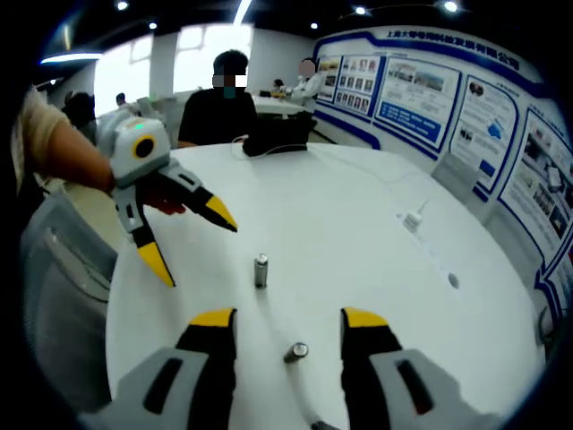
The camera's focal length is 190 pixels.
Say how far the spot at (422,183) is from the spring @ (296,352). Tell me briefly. Roughly 81.1 cm in a straight line.
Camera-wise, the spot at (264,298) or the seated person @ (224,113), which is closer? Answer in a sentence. The closer one is the spot at (264,298).
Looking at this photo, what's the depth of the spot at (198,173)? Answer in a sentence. It's 43.3 cm away.
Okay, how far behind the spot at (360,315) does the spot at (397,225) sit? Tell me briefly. Just about 29.3 cm.
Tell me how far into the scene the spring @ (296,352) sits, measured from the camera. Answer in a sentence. I'd say 12.6 cm.
